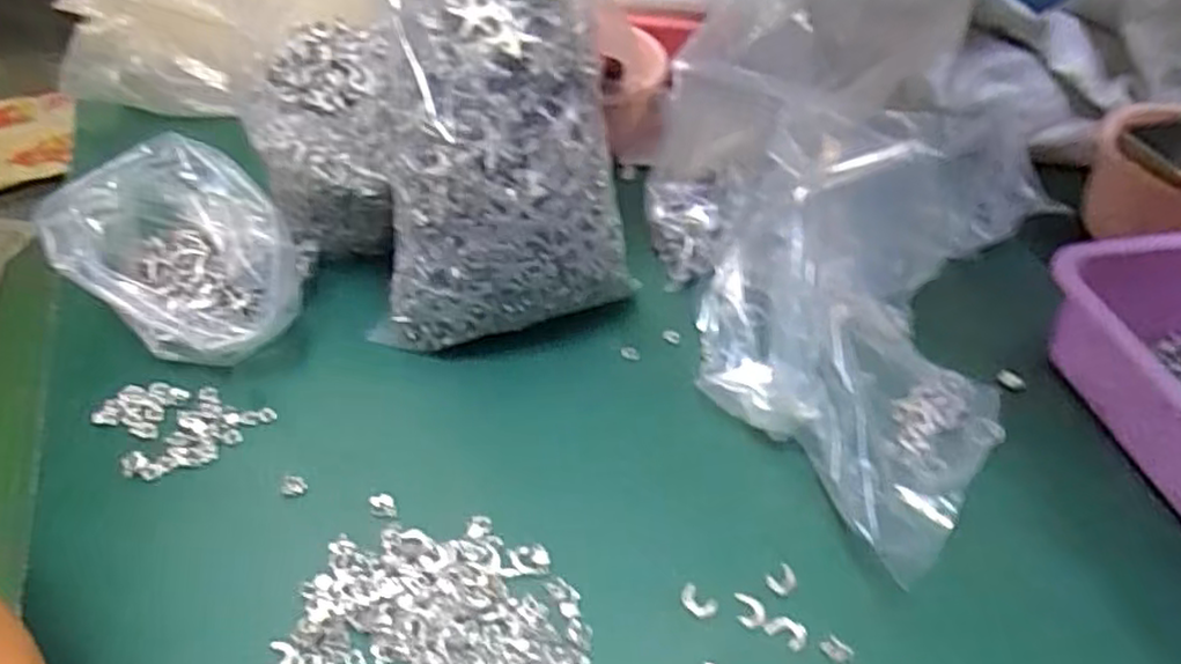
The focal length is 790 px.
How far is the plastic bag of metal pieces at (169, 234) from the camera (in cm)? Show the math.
Endpoints: (96, 167), (271, 342)
Real size ≈ 16.5 cm
Apparent size = √((271 - 96)² + (342 - 167)²) = 247 px
Distance from the camera = focal length × real size / apparent size = 790 × 16.5 / 247 = 52.8 cm
